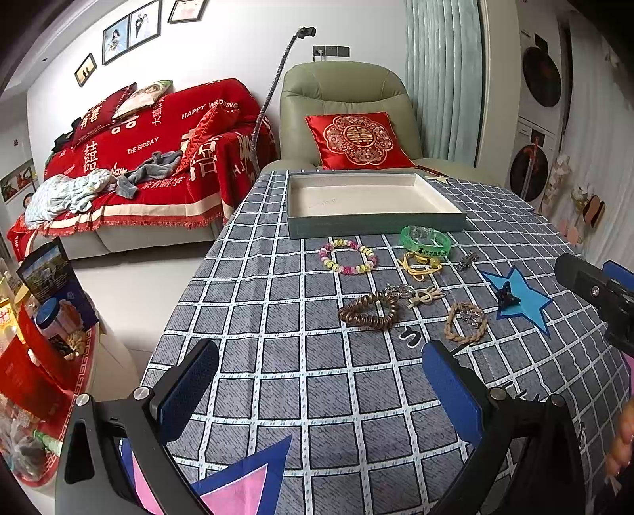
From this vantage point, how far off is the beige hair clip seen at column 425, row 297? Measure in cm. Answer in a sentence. Measured from the camera, the beige hair clip seen at column 425, row 297 is 25 centimetres away.
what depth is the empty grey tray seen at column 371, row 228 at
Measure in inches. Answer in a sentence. The empty grey tray seen at column 371, row 228 has a depth from the camera of 14 inches.
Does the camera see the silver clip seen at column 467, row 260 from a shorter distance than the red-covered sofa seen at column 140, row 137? Yep
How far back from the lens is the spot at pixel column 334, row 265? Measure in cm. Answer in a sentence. Looking through the camera, the spot at pixel column 334, row 265 is about 29 centimetres away.
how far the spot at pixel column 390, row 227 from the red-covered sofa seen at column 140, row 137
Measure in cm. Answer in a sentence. The Euclidean distance from the spot at pixel column 390, row 227 to the red-covered sofa seen at column 140, row 137 measures 184 centimetres.
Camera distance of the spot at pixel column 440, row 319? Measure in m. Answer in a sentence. The spot at pixel column 440, row 319 appears at a camera distance of 0.23 metres.
